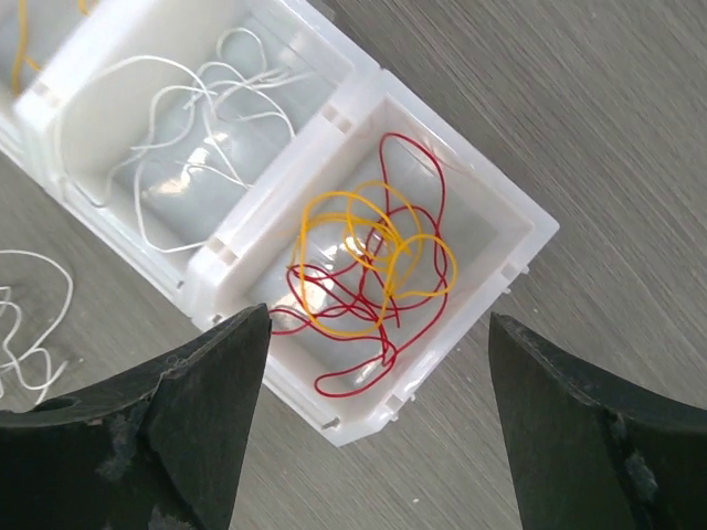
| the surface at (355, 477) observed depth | 327 mm |
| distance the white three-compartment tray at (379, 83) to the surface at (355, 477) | 253 mm |
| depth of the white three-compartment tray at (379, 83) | 239 mm |
